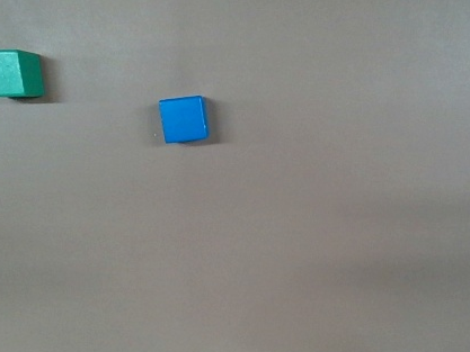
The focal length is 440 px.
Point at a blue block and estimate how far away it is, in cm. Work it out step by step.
Position in the image: (184, 118)
Edges: (162, 122), (207, 116)
Apparent span = √((207 - 162)² + (122 - 116)²) = 45 px
Physical span ≈ 5.3 cm
Distance from the camera = focal length × physical span / apparent span = 440 × 5.3 / 45 = 51.8 cm
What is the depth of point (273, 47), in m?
0.533
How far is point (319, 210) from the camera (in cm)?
59.2
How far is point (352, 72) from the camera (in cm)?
54.2
